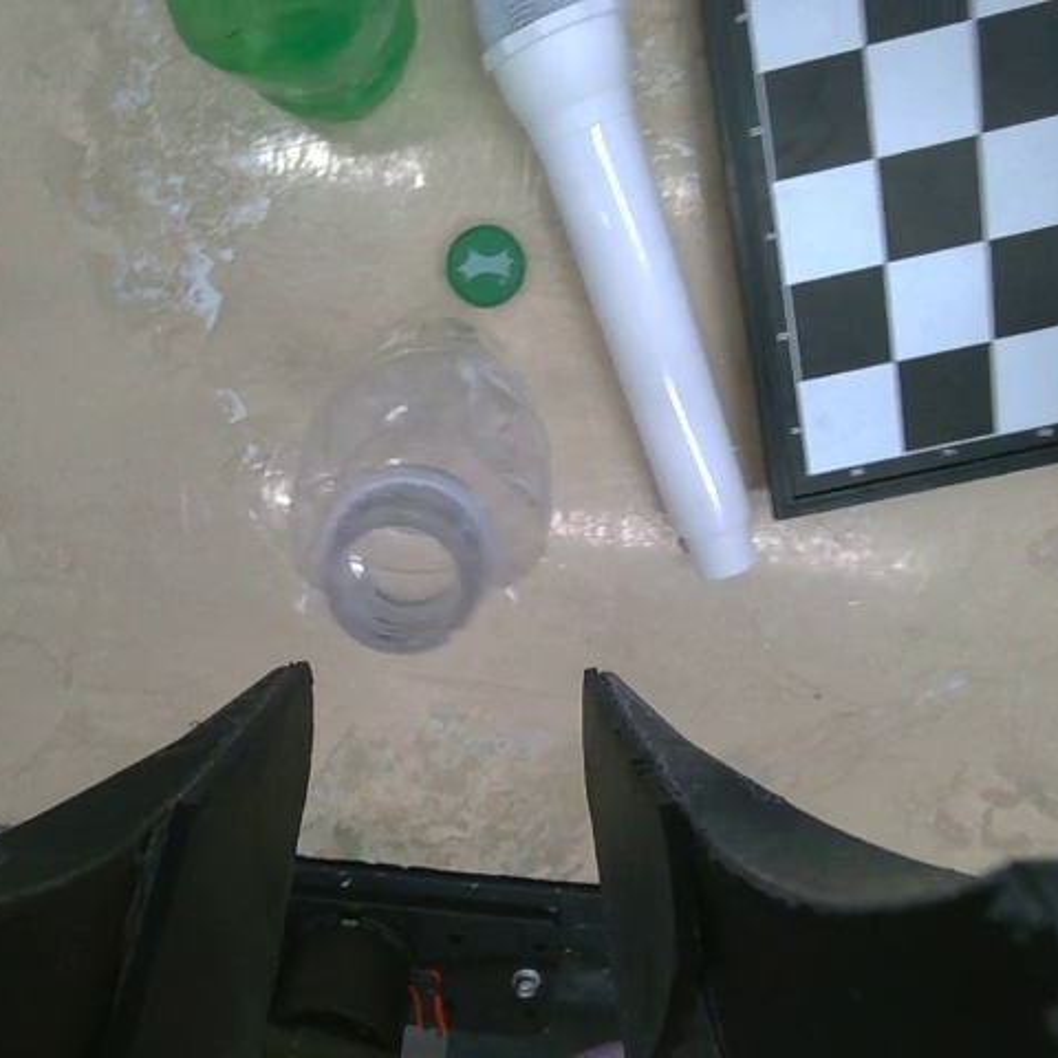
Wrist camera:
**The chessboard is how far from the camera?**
11.6 inches.

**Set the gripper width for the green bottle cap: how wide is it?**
1.1 inches.

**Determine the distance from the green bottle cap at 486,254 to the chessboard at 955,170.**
6.5 inches.

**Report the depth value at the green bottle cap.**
12.4 inches.

